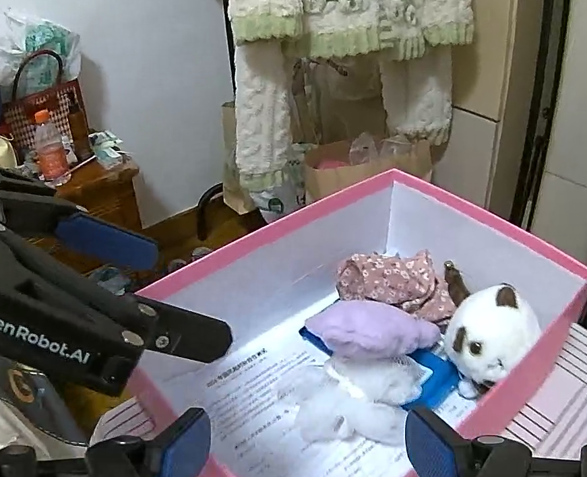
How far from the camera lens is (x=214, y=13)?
57.41 inches

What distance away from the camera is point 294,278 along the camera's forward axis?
0.423m

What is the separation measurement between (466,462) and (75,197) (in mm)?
1087

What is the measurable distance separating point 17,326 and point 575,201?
3.706ft

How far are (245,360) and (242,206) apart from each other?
3.892 feet

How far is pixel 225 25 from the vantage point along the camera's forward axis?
149.9 centimetres

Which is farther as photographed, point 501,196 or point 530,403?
point 501,196

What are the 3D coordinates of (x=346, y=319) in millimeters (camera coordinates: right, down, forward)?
(34, 53, 326)

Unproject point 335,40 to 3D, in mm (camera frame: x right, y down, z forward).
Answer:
(80, -389, 927)

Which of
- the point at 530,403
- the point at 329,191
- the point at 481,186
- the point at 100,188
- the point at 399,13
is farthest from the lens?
the point at 481,186

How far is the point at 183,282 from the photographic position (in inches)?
13.45

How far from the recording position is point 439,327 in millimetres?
385

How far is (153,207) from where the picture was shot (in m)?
1.641

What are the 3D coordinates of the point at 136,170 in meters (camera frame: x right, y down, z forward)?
(-0.357, -0.161, 1.108)

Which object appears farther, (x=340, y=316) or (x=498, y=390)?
(x=340, y=316)

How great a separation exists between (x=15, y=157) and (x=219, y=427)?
40.24 inches

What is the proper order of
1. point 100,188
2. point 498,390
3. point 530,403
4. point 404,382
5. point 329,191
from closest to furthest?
point 498,390, point 404,382, point 530,403, point 100,188, point 329,191

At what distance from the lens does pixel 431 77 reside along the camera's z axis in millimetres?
1186

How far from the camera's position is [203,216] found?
5.639ft

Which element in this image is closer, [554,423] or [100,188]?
[554,423]

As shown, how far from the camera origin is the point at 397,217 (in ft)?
1.542

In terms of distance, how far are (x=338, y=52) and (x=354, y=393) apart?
773 mm

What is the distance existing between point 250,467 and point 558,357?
0.268 m
